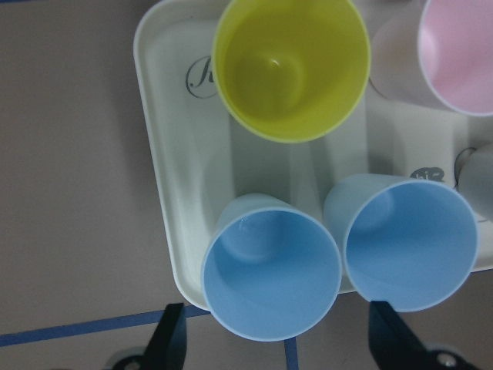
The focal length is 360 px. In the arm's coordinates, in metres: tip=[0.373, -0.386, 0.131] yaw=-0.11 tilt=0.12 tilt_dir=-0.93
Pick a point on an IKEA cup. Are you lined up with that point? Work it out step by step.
IKEA cup: pixel (271, 276)
Spot straight below the gripper: (252, 232)
Offset right in the image ≈ 0.011 m
Offset up in the image ≈ -0.024 m
Image right, in the arm's axes = (cos(yaw), sin(yaw)) = (cos(-0.11), sin(-0.11)) = (0.994, -0.110)
Image up, in the arm's axes = (-sin(yaw), cos(yaw)) = (0.110, 0.994)
Move = offset right × image right + offset up × image up = 0.011 × (0.994, -0.110) + (-0.024) × (0.110, 0.994) = (0.008, -0.025) m
Goal = tip + move = (0.373, -0.386) + (0.008, -0.025) = (0.381, -0.411) m
Distance to move = √(0.008² + (-0.025)²) = 0.026 m
Lined up (within 0.02 m)? 0.026 ≥ 0.02, so no
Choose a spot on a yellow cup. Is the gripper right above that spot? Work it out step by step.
Yellow cup: pixel (291, 65)
Spot straight below the gripper: (252, 232)
Offset right in the image ≈ 0.027 m
Offset up in the image ≈ 0.121 m
Image right, in the arm's axes = (cos(yaw), sin(yaw)) = (cos(-0.11), sin(-0.11)) = (0.994, -0.110)
Image up, in the arm's axes = (-sin(yaw), cos(yaw)) = (0.110, 0.994)
Move = offset right × image right + offset up × image up = 0.027 × (0.994, -0.110) + 0.121 × (0.110, 0.994) = (0.040, 0.117) m
Goal = tip + move = (0.373, -0.386) + (0.040, 0.117) = (0.413, -0.269) m
Distance to move = √(0.040² + 0.117²) = 0.124 m
Lined up (within 0.02 m)? 0.124 ≥ 0.02, so no
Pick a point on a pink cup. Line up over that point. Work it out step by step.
Pink cup: pixel (457, 55)
Spot straight below the gripper: (252, 232)
Offset right in the image ≈ 0.139 m
Offset up in the image ≈ 0.127 m
Image right, in the arm's axes = (cos(yaw), sin(yaw)) = (cos(-0.11), sin(-0.11)) = (0.994, -0.110)
Image up, in the arm's axes = (-sin(yaw), cos(yaw)) = (0.110, 0.994)
Move = offset right × image right + offset up × image up = 0.139 × (0.994, -0.110) + 0.127 × (0.110, 0.994) = (0.152, 0.111) m
Goal = tip + move = (0.373, -0.386) + (0.152, 0.111) = (0.525, -0.275) m
Distance to move = √(0.152² + 0.111²) = 0.188 m
Lined up before the move (within 0.02 m)? 0.188 ≥ 0.02, so no
